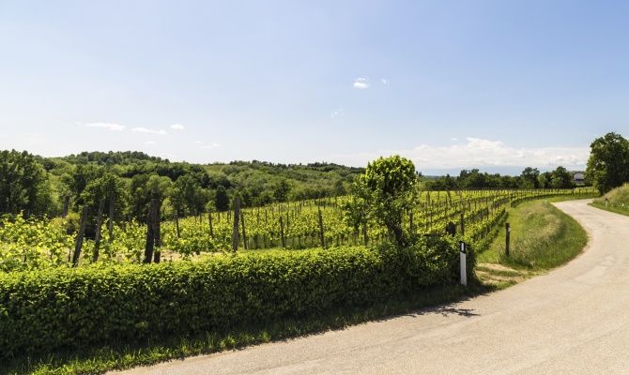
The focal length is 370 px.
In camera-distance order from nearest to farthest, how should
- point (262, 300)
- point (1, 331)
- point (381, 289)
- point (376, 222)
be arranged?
point (1, 331), point (262, 300), point (381, 289), point (376, 222)

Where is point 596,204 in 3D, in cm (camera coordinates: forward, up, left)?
(4403, -207, -3370)

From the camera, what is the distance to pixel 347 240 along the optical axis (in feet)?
97.2

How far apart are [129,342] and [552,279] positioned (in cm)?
1276

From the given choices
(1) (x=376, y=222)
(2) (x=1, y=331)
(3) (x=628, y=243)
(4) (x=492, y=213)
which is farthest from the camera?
(4) (x=492, y=213)

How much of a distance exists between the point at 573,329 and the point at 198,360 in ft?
25.2

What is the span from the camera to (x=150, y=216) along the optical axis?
9.80 metres

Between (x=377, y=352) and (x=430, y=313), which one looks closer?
(x=377, y=352)

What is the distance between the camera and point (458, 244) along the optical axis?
37.5 feet

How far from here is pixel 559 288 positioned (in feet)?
37.2

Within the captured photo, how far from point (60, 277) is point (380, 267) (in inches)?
279

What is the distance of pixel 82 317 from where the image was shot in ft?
22.1

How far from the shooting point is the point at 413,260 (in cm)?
1038

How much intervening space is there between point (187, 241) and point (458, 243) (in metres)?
8.05

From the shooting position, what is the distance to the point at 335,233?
28172mm

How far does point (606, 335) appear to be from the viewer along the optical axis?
7.48m

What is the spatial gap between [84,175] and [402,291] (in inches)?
3092

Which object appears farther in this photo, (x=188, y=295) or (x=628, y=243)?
(x=628, y=243)

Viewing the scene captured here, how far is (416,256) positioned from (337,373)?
16.9 feet

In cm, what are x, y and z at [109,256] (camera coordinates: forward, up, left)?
(934, -175, 520)

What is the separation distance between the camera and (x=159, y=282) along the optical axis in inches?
287

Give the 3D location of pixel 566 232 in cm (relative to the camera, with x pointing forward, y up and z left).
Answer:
(2298, -278, -1572)

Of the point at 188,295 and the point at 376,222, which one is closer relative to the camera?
the point at 188,295
